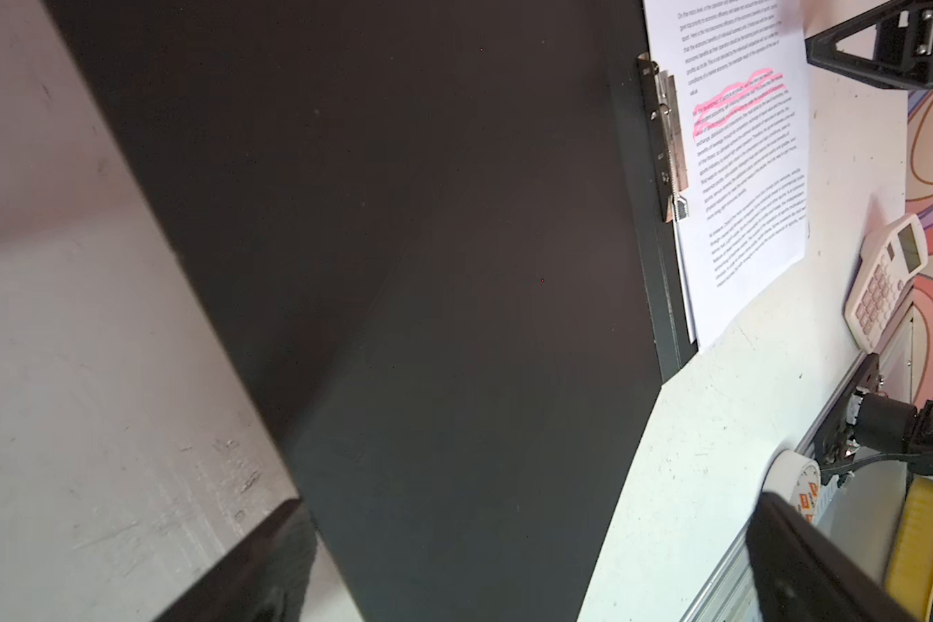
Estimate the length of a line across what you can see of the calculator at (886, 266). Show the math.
True span ≈ 15.1 cm
Opposite edges: (850, 328), (916, 216)
Span in pixels = √((916 - 850)² + (328 - 216)²) = 130 px
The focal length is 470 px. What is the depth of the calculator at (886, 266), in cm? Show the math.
Distance = focal length × true span / span in pixels = 470 × 15.1 / 130 = 54.6 cm
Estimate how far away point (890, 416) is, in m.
0.543
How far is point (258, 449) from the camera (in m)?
0.167
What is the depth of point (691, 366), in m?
0.350
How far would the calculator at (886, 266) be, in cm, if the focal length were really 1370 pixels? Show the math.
Distance = focal length × true span / span in pixels = 1370 × 15.1 / 130 = 159.1 cm
